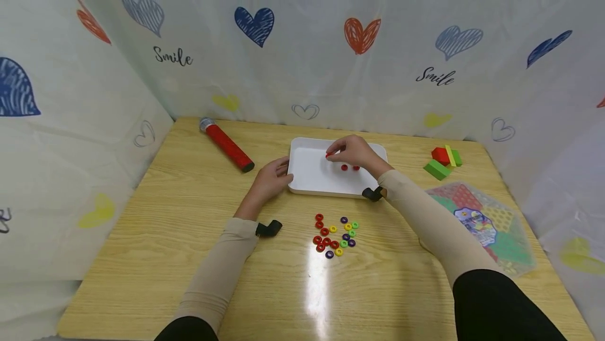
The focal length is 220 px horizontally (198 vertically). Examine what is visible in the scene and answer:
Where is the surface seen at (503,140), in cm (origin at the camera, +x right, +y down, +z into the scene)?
(60.5, -10.1, 66.6)

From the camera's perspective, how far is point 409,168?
64.8cm

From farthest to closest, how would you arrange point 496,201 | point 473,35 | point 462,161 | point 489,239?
point 462,161, point 496,201, point 489,239, point 473,35

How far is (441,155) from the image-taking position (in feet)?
2.154

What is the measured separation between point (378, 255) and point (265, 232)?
0.847 ft

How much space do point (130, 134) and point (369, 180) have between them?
0.603 meters

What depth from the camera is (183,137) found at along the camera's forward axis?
2.082 feet

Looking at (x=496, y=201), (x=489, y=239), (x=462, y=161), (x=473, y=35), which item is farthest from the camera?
(x=462, y=161)

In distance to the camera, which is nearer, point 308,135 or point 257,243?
point 257,243

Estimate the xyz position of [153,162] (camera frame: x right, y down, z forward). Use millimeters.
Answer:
(-397, -24, 577)

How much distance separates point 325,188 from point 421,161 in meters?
0.328

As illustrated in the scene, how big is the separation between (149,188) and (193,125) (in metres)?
0.244

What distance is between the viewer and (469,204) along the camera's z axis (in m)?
0.574

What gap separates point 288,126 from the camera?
719 mm

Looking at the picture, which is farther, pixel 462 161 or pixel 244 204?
pixel 462 161

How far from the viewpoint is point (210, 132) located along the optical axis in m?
0.616

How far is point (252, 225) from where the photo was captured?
17.33 inches

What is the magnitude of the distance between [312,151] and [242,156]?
0.199 m

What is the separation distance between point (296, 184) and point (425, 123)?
45.6 cm

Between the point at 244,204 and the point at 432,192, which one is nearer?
the point at 244,204

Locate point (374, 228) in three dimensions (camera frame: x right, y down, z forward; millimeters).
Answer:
(168, 152, 526)

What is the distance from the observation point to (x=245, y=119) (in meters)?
0.703

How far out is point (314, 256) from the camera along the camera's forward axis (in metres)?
0.477
